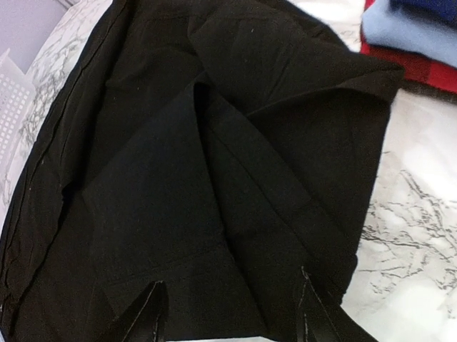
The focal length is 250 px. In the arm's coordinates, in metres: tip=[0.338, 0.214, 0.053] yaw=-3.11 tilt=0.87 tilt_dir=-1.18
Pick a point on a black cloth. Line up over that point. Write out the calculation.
Black cloth: pixel (203, 160)
Where the gripper would land: (249, 284)
Error right in the picture ≈ -0.024 m
Error up in the picture ≈ 0.073 m
Picture right, in the arm's axes = (cos(yaw), sin(yaw)) = (cos(-3.11), sin(-3.11)) = (-1.000, -0.032)
Picture up, in the arm's axes = (-sin(yaw), cos(yaw)) = (0.032, -1.000)
Move = error right · picture right + error up · picture up = -0.024 · (-1.000, -0.032) + 0.073 · (0.032, -1.000) = (0.026, -0.072) m
Goal = tip + move = (0.338, 0.214) + (0.026, -0.072) = (0.364, 0.142) m
Length of the move = √(0.026² + (-0.072)²) = 0.077 m
Already lined up (within 0.02 m)? 0.077 ≥ 0.02, so no
